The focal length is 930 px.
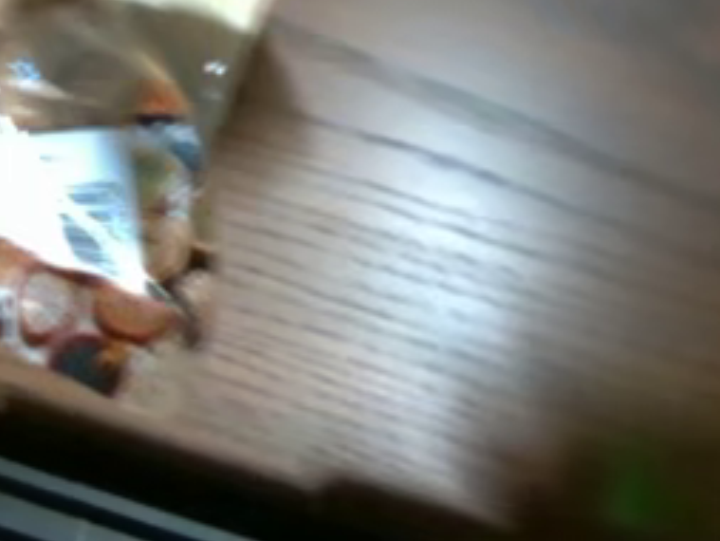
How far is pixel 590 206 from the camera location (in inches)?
8.96

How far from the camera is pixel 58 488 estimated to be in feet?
0.908

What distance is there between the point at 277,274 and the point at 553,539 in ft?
0.363

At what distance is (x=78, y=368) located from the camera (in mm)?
210

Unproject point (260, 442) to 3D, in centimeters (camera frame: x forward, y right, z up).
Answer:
(27.8, -2.9, -5.0)

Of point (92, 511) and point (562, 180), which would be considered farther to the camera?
point (92, 511)

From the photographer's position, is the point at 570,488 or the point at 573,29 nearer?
the point at 573,29

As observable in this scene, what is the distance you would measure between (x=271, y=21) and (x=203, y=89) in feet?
0.078

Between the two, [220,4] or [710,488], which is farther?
[710,488]

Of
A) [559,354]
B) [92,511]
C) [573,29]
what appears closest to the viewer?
[573,29]

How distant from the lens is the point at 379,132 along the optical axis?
229 mm

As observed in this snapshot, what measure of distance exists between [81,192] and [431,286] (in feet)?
0.314

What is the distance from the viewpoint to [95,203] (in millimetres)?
193

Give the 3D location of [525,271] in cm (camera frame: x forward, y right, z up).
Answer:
(23.9, 4.2, 0.0)

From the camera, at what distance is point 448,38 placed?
0.708 feet

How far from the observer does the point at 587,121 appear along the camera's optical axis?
218mm

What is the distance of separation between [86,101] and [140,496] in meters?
0.133

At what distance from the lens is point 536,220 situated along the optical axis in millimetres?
232

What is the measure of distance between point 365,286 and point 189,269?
2.30 inches

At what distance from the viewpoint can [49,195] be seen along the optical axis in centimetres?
19.2

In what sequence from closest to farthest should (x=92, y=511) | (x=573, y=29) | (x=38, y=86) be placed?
(x=38, y=86)
(x=573, y=29)
(x=92, y=511)

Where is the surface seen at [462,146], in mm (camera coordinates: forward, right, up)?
(227, 25, 31)

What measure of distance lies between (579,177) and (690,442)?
0.081 m
